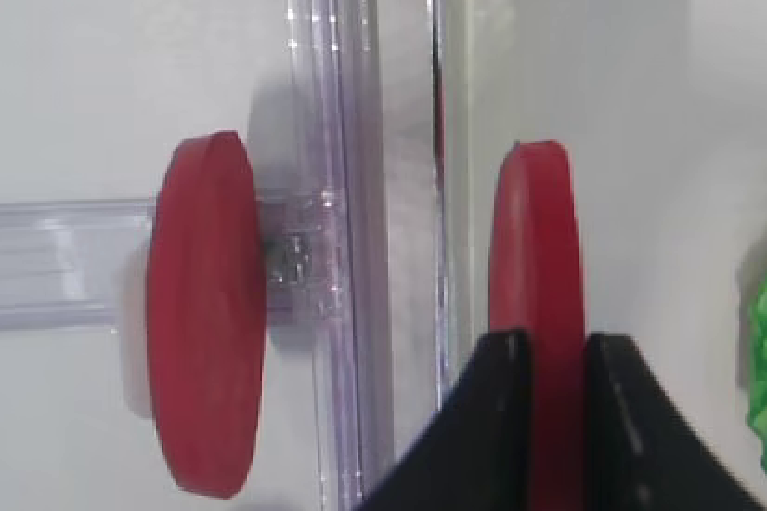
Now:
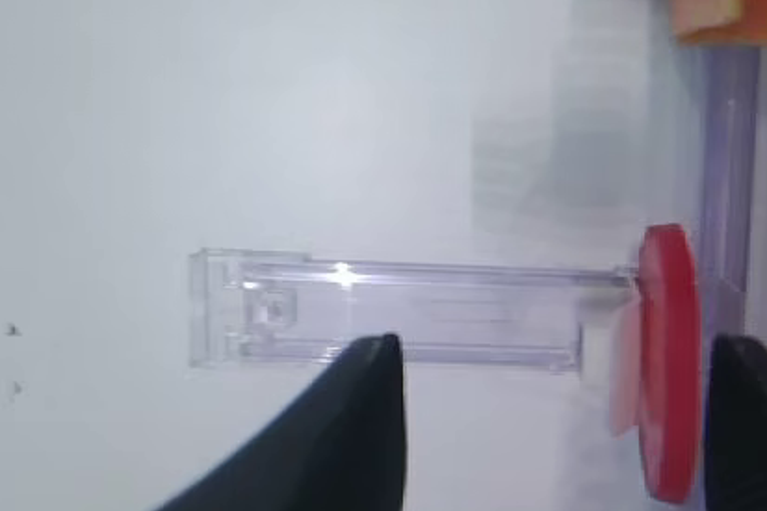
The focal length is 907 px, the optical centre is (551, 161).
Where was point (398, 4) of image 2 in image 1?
out of view
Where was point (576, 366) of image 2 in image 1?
hidden
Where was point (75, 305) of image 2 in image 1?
out of view
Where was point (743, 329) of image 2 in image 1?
[384, 255]
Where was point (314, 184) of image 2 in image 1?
out of view
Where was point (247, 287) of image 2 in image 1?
out of view
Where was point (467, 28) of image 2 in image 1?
out of view
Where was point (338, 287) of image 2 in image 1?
out of view
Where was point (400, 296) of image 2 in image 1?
out of view
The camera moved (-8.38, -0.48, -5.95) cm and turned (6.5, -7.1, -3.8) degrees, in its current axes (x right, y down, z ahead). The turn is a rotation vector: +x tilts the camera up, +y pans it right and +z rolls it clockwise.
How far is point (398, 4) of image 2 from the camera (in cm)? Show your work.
Match in image 1: out of view, so can't triangulate
Estimated depth ≈ 29.7 cm
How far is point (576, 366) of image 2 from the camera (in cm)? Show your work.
Match in image 1: hidden, so can't triangulate
Estimated depth ≈ 31.4 cm
